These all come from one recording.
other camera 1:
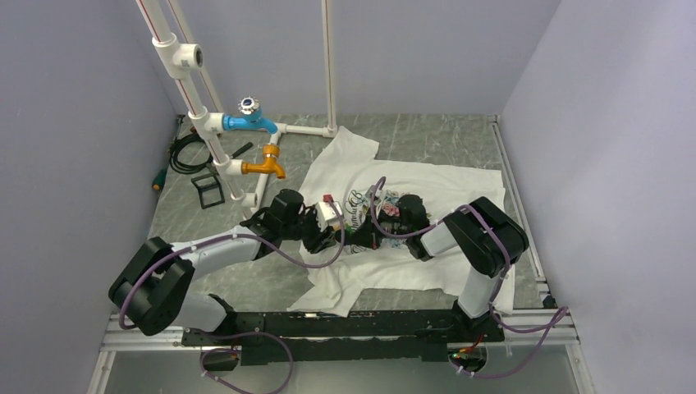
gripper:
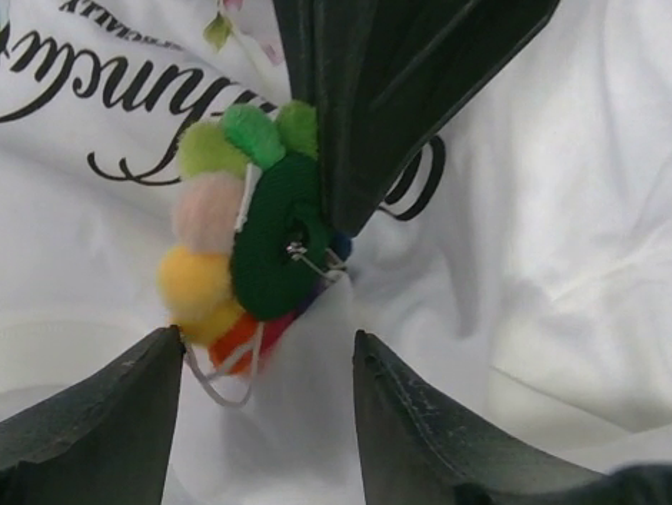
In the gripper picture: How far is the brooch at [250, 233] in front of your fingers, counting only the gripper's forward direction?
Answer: about 1.3cm
